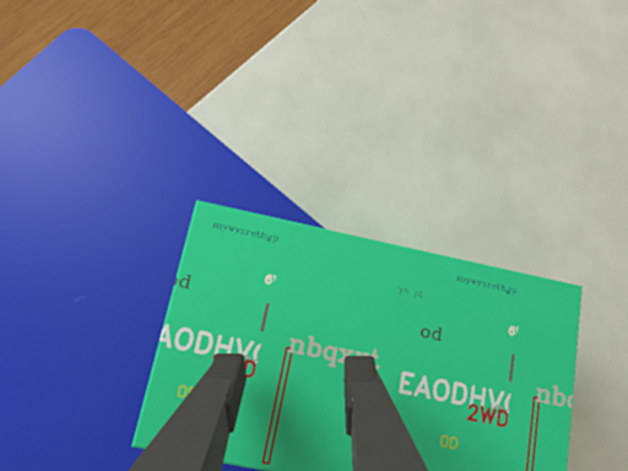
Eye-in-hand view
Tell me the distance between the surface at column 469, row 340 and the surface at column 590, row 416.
15.1 centimeters
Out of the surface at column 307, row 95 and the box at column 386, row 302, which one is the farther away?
The surface at column 307, row 95
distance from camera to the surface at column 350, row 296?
15.3 centimeters
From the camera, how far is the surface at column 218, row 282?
14.9 centimeters
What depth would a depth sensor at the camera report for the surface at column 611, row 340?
25.4 centimeters
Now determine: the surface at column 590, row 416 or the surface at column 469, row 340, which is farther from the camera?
The surface at column 590, row 416
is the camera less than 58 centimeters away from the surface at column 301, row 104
Yes
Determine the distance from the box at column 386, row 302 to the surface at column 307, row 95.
15.4 centimeters
